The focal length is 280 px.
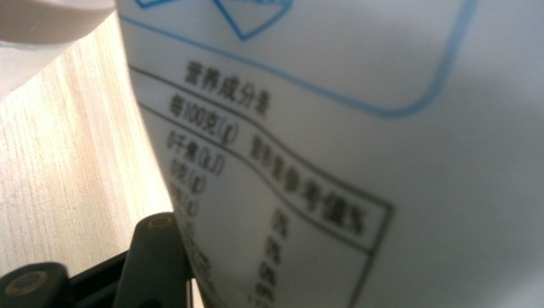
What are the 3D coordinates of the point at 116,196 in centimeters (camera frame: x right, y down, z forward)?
(-8.5, 2.4, 15.2)

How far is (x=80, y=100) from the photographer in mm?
154

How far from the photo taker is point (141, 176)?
0.564 feet

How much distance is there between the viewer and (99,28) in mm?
185

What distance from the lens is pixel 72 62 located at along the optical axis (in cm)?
15.8

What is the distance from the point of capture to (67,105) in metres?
0.146

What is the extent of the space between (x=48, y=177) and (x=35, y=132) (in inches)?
0.86

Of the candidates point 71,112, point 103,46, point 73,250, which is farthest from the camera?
point 103,46

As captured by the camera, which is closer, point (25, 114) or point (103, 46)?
point (25, 114)

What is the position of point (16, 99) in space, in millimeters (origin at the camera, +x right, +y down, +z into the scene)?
(-116, -25, 126)

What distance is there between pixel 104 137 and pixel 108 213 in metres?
0.044

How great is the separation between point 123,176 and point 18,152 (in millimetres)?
49

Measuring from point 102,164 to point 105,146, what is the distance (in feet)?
0.039

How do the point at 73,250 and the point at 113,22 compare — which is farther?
the point at 113,22

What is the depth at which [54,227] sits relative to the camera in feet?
0.397

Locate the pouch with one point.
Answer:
[359, 159]

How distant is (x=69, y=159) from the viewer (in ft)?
0.450

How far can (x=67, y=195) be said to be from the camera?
131 millimetres
